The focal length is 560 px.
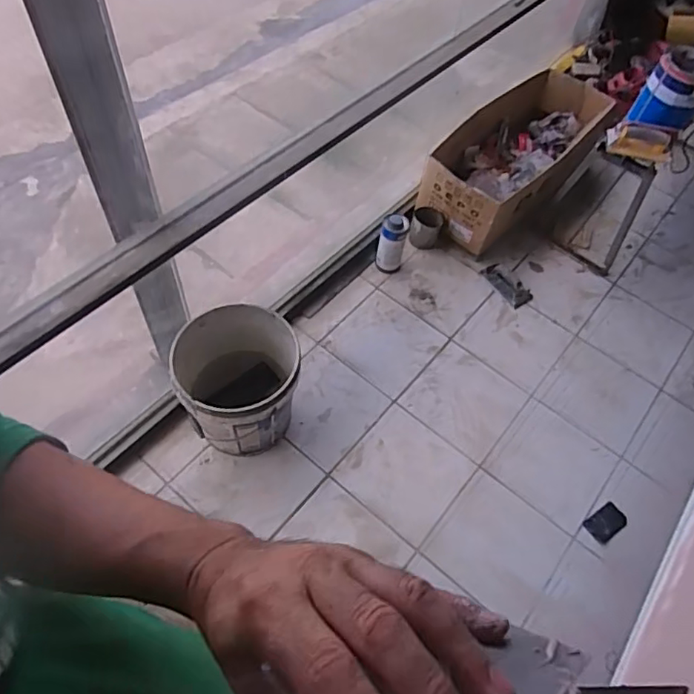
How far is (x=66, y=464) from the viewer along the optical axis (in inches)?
14.73

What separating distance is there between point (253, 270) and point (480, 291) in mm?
981

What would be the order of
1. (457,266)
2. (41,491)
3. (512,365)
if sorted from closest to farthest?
1. (41,491)
2. (512,365)
3. (457,266)

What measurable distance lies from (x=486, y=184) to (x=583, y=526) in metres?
1.309

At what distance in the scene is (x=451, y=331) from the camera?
6.157 feet

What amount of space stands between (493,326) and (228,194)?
1050mm

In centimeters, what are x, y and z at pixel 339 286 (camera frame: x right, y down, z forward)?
(-2.7, -20.7, 192.4)

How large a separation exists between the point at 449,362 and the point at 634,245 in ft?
3.087

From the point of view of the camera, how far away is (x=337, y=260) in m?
1.937

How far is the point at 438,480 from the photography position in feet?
5.200

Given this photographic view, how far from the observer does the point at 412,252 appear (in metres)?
2.062

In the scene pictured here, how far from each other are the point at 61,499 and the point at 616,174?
2425 millimetres

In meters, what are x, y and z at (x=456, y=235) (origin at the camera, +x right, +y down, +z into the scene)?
(0.393, -0.401, 2.019)

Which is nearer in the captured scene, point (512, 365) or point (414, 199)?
point (512, 365)

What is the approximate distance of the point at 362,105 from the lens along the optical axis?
4.779 feet

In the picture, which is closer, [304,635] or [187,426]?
[304,635]

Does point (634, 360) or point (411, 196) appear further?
point (411, 196)

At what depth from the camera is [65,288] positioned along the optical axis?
1.073 metres

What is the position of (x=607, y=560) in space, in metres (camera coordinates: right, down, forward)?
(0.702, 0.576, 1.512)

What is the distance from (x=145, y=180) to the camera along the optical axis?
109.9 centimetres

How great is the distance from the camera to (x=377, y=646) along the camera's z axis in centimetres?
21.6

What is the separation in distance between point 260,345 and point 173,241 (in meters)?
0.451

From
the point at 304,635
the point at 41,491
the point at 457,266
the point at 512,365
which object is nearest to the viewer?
the point at 304,635
